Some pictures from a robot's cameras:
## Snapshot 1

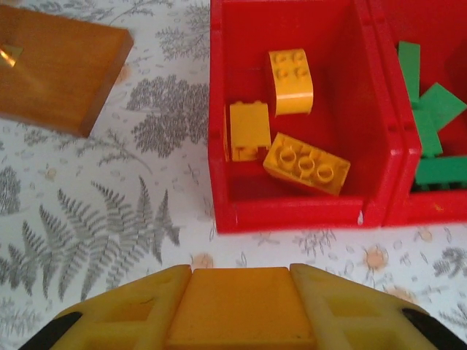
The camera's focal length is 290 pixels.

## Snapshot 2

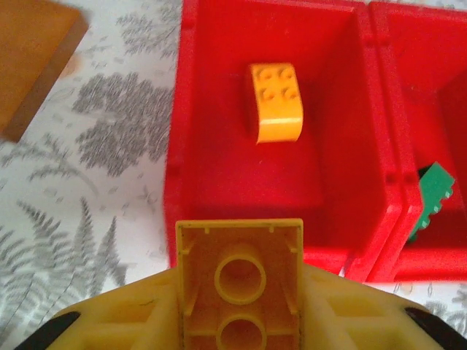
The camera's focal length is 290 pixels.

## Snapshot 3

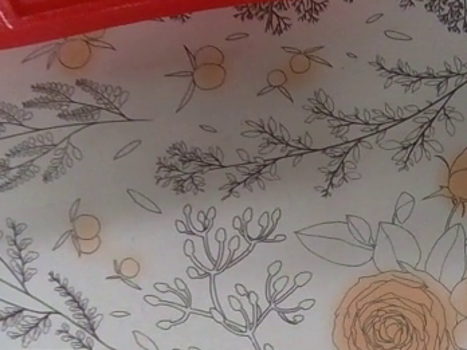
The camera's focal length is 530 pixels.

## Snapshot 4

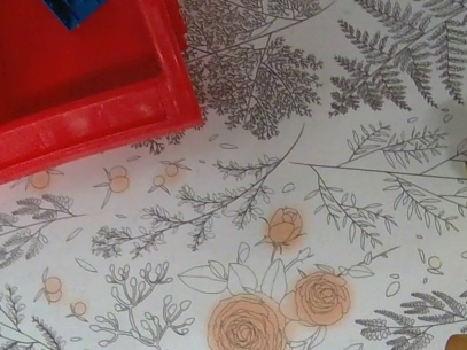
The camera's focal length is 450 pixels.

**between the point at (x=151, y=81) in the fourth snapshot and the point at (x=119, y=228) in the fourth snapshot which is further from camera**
The point at (x=119, y=228) in the fourth snapshot.

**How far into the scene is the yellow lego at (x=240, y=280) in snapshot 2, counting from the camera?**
85 millimetres.

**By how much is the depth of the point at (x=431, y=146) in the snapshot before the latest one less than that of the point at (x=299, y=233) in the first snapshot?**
62 millimetres.

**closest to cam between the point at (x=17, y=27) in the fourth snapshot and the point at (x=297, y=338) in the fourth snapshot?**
The point at (x=297, y=338) in the fourth snapshot.

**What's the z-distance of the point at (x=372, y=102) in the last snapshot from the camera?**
237 millimetres.

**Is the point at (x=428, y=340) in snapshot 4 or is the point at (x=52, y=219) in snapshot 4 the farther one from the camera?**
The point at (x=52, y=219) in snapshot 4.

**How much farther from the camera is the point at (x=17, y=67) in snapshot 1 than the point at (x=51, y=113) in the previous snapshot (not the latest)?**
93 millimetres.

